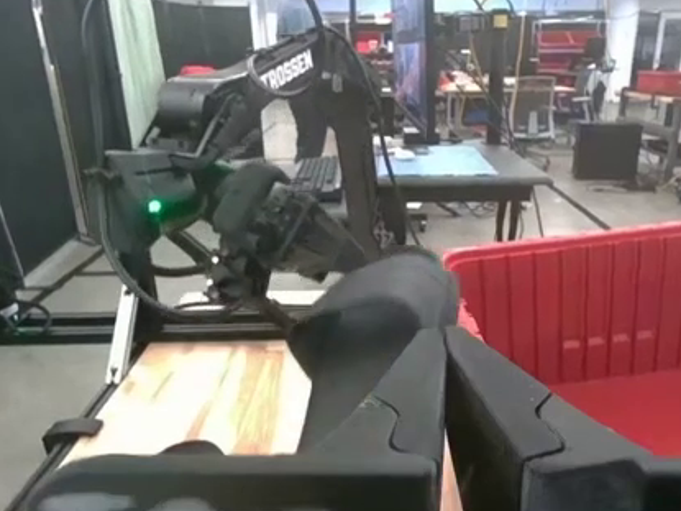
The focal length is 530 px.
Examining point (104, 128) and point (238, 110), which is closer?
point (238, 110)

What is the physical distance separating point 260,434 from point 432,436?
62.1 cm

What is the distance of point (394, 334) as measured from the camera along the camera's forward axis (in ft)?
1.006

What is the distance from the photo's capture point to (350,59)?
0.626m

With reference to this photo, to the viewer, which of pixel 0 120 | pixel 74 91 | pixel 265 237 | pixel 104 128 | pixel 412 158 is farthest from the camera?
pixel 74 91

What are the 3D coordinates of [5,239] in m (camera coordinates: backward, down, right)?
(-3.204, -0.093, -1.884)

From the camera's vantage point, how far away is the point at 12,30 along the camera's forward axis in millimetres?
3360

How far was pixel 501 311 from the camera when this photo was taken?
0.628 meters

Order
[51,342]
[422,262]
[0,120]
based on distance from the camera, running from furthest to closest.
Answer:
1. [0,120]
2. [51,342]
3. [422,262]

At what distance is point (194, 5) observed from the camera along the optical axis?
15.367ft

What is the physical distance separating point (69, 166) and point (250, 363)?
353.6cm

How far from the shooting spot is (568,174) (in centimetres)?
503.3

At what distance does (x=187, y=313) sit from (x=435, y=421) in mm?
861

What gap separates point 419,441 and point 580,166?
17.945ft

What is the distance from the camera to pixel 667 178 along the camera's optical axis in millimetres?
4662

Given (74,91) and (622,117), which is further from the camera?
(622,117)

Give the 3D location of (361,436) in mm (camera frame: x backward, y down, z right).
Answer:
(-63, 21, 3)

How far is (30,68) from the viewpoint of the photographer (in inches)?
137.31

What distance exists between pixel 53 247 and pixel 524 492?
13.152 ft

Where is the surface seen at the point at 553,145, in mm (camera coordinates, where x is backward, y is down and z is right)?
(-5272, -1131, 2199)

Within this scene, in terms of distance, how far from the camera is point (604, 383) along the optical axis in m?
0.650

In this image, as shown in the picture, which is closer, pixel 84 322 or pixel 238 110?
pixel 238 110

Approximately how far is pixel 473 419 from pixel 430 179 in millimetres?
1200
